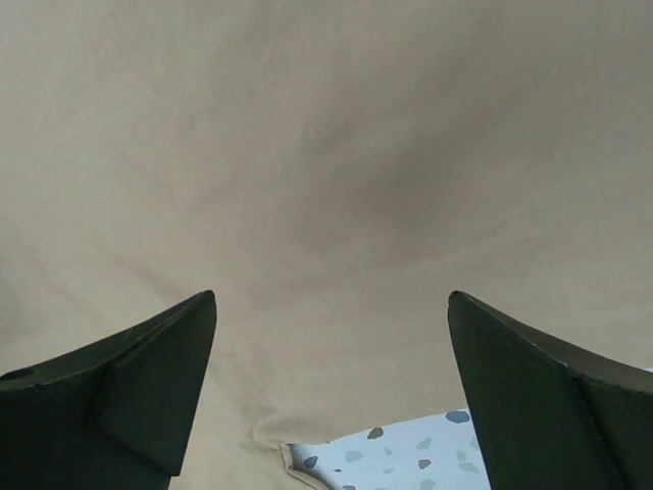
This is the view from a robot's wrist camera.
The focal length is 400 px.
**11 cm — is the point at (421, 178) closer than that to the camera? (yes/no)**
no

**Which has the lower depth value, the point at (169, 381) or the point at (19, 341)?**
point at (169, 381)

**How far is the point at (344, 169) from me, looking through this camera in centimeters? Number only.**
21.2

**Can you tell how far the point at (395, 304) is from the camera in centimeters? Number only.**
24.1

